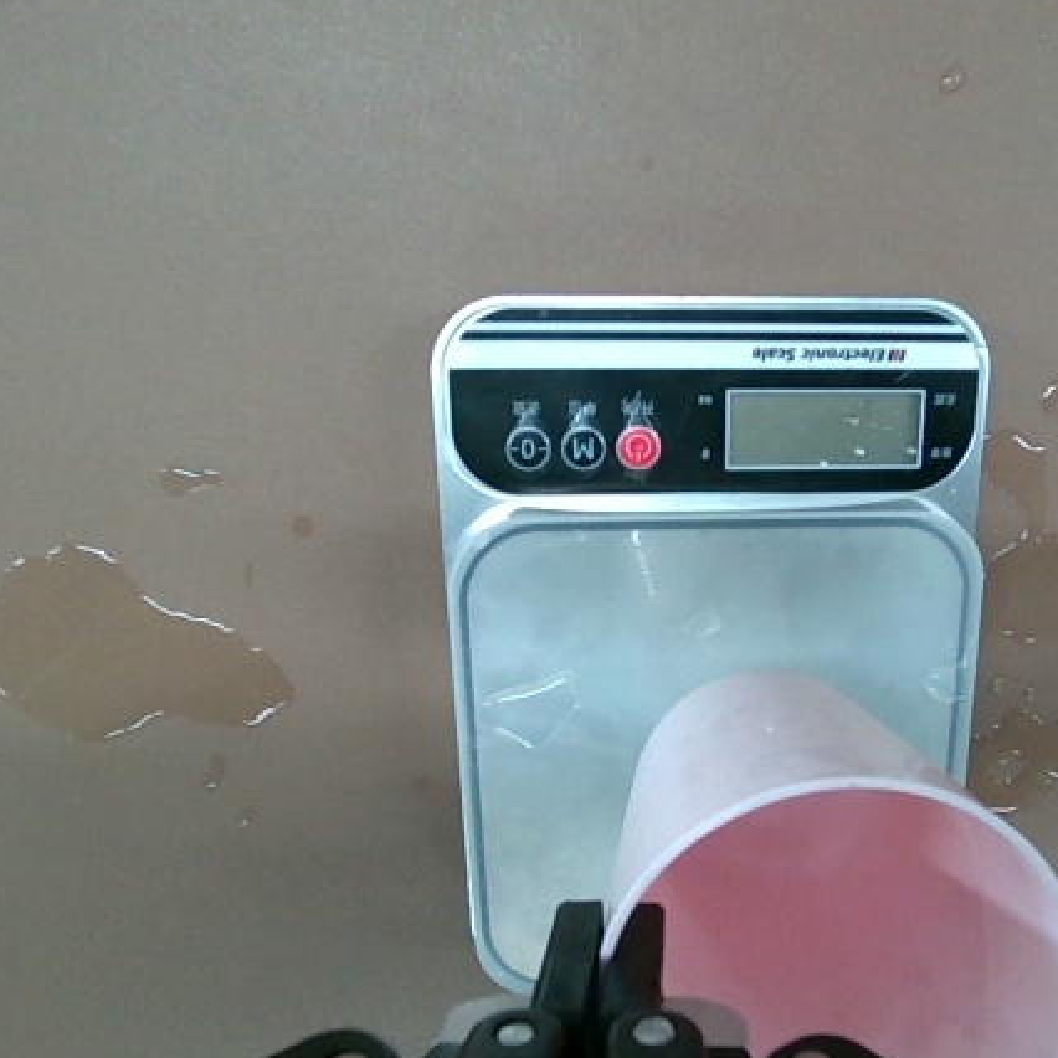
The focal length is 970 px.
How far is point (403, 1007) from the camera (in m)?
0.326
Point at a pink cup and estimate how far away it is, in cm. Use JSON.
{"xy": [840, 887], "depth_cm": 22.4}
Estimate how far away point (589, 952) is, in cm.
14.4
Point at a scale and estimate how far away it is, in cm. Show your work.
Location: (696, 490)
Endpoints: (454, 648), (977, 617)
Apparent size = √((977 - 454)² + (648 - 617)²) = 524 px
True size ≈ 14.1 cm
Distance = focal length · true size / apparent size = 970 · 14.1 / 524 = 26.1 cm
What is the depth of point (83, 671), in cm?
28.1
